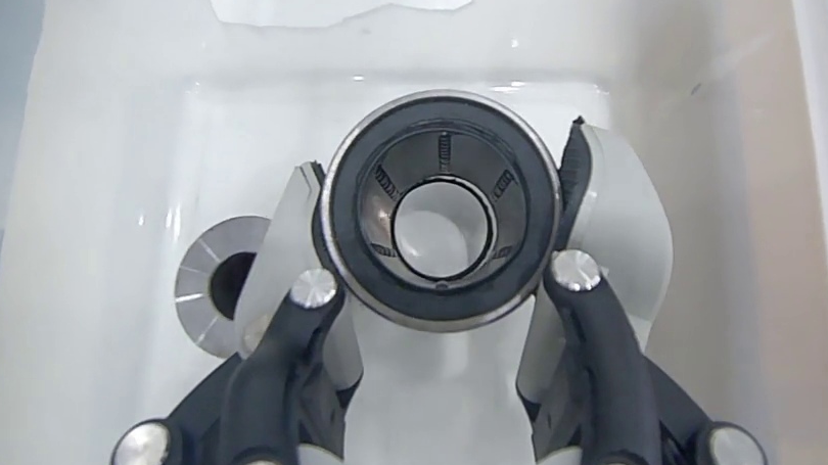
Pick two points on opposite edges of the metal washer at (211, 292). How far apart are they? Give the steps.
True size: about 3.4 cm
Edges: (198, 347), (231, 218)
Apparent size = sqrt((231 - 198)^2 + (347 - 218)^2) = 133 px
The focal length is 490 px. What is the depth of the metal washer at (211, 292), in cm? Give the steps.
Depth = focal length * true size / apparent size = 490 * 3.4 / 133 = 12.5 cm
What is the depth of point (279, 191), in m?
0.19
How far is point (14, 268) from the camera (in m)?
0.13
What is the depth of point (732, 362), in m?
0.12
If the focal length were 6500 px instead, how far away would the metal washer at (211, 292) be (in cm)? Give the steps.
Depth = focal length * true size / apparent size = 6500 * 3.4 / 133 = 166.2 cm
